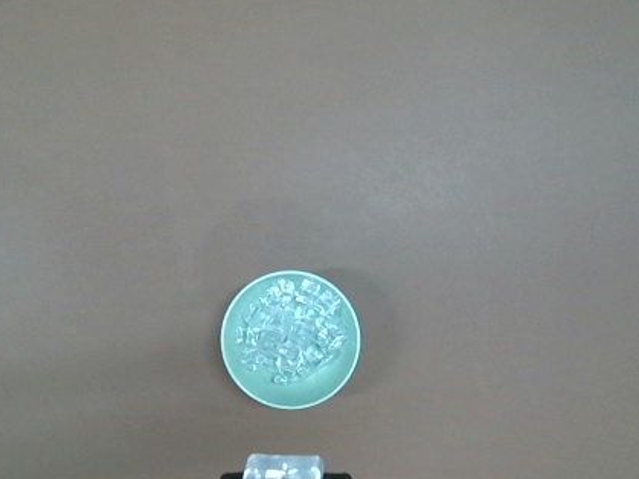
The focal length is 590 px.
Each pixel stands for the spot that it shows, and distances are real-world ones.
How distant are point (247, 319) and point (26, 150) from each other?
0.952 ft

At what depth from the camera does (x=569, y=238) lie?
610mm

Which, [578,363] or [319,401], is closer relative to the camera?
[319,401]

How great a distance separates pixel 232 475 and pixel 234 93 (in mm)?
515

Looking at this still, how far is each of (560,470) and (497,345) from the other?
153mm

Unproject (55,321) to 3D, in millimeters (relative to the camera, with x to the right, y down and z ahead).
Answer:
(-278, 87, 617)

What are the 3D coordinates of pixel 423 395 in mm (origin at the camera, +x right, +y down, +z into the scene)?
(109, 165, 609)

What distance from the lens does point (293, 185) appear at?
2.018 feet

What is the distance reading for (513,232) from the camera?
0.61m

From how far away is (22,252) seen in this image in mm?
618

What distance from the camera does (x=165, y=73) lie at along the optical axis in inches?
24.36

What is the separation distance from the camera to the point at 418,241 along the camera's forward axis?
612 millimetres

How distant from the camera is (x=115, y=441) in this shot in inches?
24.16

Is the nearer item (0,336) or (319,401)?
(319,401)

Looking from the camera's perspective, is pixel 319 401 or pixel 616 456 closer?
pixel 319 401

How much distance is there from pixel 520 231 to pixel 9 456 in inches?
23.35

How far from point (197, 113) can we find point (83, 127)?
119mm

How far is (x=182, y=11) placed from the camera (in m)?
0.62

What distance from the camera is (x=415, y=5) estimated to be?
616mm

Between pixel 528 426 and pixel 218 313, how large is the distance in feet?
1.14

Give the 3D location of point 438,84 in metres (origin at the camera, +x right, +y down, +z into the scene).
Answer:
(0.121, -0.156, 0.614)
